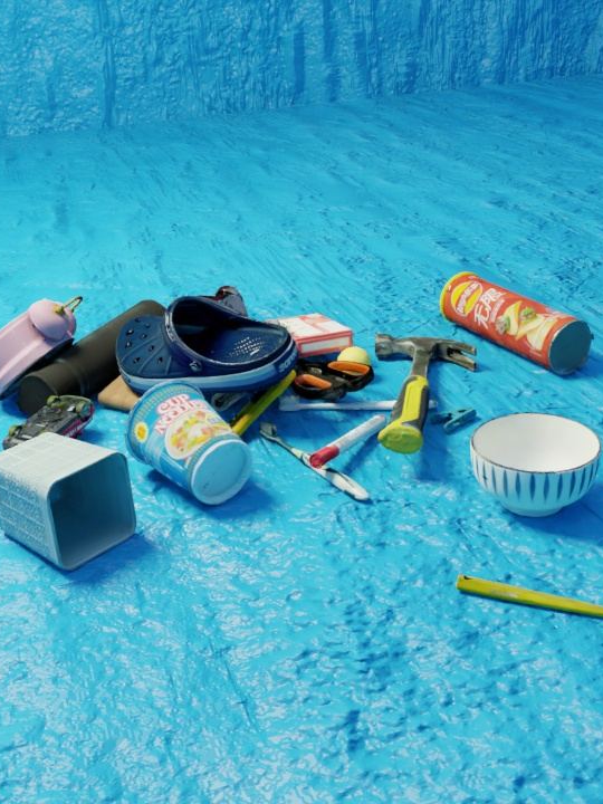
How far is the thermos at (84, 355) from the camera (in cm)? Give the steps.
Edge pixels: (19, 408), (164, 311)
Real size across the line of sight ≈ 21.6 cm
Size in pixels = √((164 - 19)² + (408 - 311)²) = 174 px
Focal length ≈ 1020 px
Depth = focal length · real size / size in pixels = 1020 · 21.6 / 174 = 126.6 cm
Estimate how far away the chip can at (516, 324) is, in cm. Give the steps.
Edge pixels: (441, 291), (588, 356)
Real size across the line of sight ≈ 20.1 cm
Size in pixels = √((588 - 441)² + (356 - 291)²) = 161 px
Depth = focal length · real size / size in pixels = 1020 · 20.1 / 161 = 127.3 cm
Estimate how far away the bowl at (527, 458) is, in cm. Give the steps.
Edge pixels: (471, 464), (598, 464)
Real size across the line of sight ≈ 11.9 cm
Size in pixels = 598 - 471 = 127 px
Depth = focal length · real size / size in pixels = 1020 · 11.9 / 127 = 95.6 cm
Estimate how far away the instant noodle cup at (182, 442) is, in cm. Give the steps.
Edge pixels: (135, 403), (248, 480)
Real size across the line of sight ≈ 13.6 cm
Size in pixels = √((248 - 135)² + (480 - 403)²) = 137 px
Depth = focal length · real size / size in pixels = 1020 · 13.6 / 137 = 101.3 cm
